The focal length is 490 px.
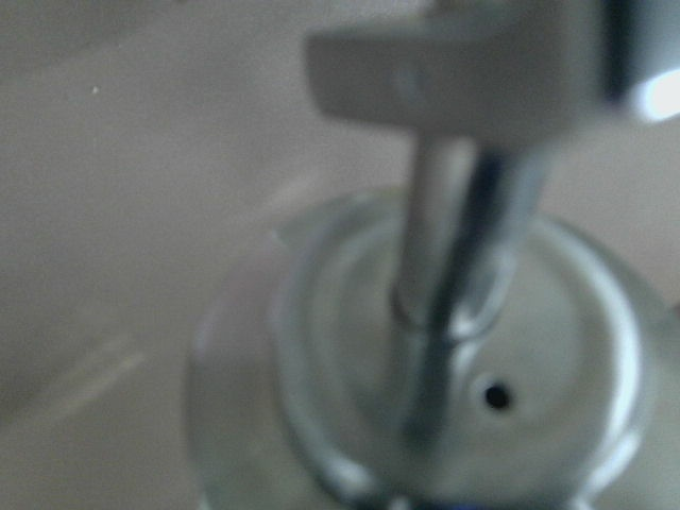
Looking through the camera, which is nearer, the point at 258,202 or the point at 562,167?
the point at 258,202

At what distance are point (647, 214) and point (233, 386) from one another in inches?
17.53

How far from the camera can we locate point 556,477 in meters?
0.128

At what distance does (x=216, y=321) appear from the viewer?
0.590 feet

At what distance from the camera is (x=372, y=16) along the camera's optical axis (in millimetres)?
238

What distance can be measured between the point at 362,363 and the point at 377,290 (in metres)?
0.024

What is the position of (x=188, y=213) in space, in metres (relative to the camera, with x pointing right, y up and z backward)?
(-0.074, 0.020, -0.238)

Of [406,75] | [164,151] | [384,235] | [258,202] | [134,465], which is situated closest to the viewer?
[406,75]

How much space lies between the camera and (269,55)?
223 millimetres

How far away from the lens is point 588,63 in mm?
87

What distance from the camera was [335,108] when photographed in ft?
0.582

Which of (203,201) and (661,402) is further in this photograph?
(203,201)

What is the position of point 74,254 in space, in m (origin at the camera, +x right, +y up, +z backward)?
(-0.120, 0.000, -0.220)

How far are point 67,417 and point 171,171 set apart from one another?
5.62 inches

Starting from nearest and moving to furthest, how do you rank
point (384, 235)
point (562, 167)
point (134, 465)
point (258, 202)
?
point (384, 235)
point (258, 202)
point (134, 465)
point (562, 167)

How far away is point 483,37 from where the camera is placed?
0.284 feet

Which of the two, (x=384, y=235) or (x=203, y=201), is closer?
(x=384, y=235)

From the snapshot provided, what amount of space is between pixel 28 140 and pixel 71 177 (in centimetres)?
2.1

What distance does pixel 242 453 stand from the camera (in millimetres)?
139

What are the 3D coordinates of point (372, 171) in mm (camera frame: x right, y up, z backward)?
(18, 47, -280)

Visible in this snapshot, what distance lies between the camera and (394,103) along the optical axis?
0.351 ft

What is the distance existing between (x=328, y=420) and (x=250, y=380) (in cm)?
2.9

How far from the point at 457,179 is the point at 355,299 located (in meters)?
0.054
